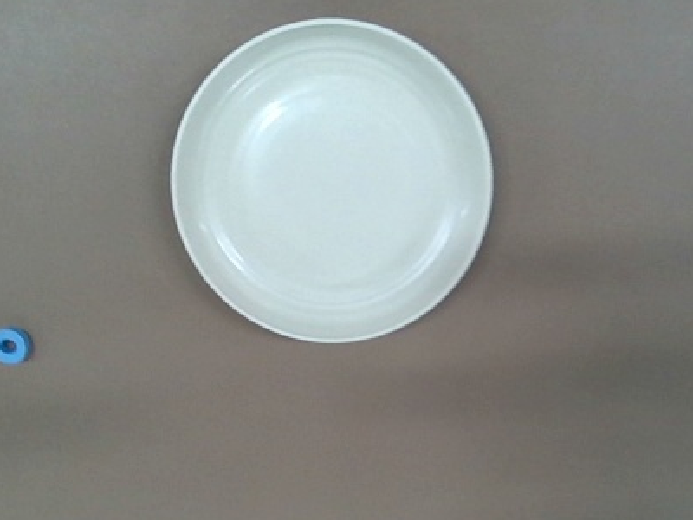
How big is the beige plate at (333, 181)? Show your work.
Real span ≈ 20.0 cm
Edges: (331, 19), (331, 342)
Span in the image = 342 − 19 = 323 px
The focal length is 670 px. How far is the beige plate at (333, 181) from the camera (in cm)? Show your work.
Depth = focal length × real span ÷ span in the image = 670 × 20.0 ÷ 323 = 41.5 cm
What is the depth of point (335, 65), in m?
0.410
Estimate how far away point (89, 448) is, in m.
0.491
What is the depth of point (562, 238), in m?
0.454
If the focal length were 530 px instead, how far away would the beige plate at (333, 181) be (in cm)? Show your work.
Depth = focal length × real span ÷ span in the image = 530 × 20.0 ÷ 323 = 32.8 cm
